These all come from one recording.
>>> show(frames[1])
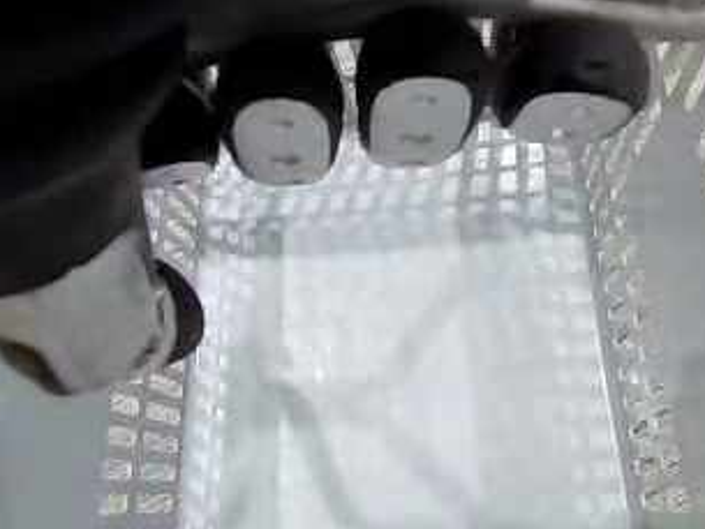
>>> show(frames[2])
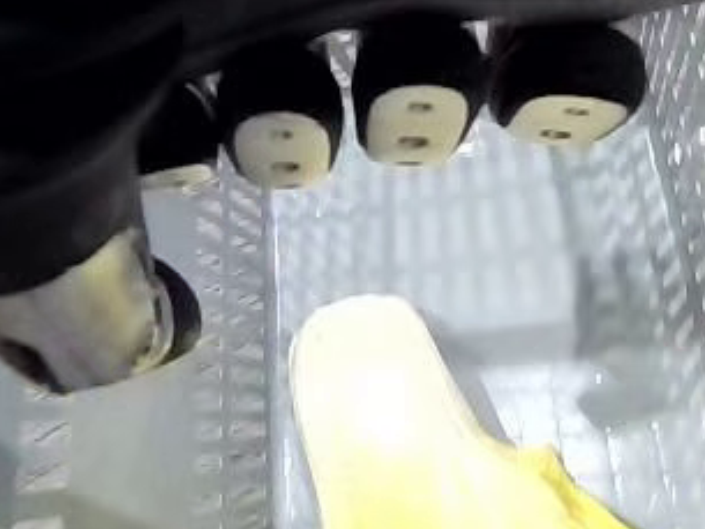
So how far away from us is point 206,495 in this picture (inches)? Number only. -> 12
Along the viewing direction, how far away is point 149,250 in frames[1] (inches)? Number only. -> 4
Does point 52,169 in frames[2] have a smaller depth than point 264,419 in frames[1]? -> Yes
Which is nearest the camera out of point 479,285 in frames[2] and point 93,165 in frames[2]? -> point 93,165 in frames[2]
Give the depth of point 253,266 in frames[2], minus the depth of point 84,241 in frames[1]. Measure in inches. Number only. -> 11
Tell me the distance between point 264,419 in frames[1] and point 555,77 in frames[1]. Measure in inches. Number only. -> 13
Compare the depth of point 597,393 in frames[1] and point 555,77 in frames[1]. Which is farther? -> point 597,393 in frames[1]
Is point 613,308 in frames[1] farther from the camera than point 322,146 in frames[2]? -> Yes
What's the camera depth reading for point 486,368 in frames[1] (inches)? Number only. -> 15
